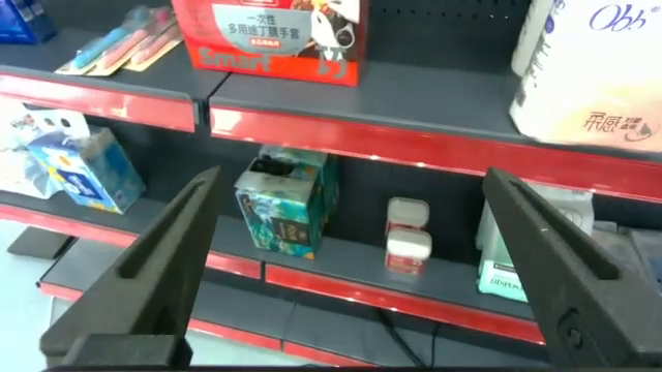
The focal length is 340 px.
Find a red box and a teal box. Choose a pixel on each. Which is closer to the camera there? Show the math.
Red box: at (293, 39), depth: about 40.5 cm
Teal box: at (86, 161), depth: about 65.2 cm
Compare the depths: 40.5 < 65.2
Closer to the camera: red box
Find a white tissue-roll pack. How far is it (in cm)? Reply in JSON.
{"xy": [587, 102], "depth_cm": 31.6}
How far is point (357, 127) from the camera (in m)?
0.386
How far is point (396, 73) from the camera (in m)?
0.450
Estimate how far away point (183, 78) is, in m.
0.447
